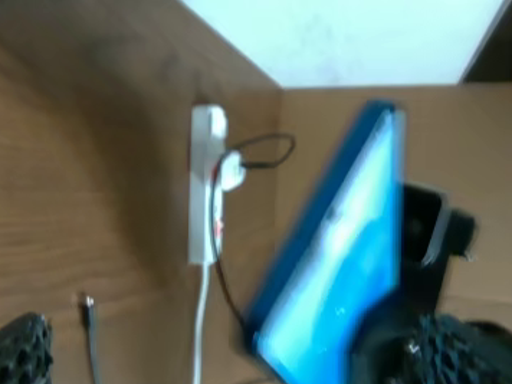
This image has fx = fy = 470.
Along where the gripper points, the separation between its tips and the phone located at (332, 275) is 2.8 centimetres.
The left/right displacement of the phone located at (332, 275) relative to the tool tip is 2.7 centimetres right.
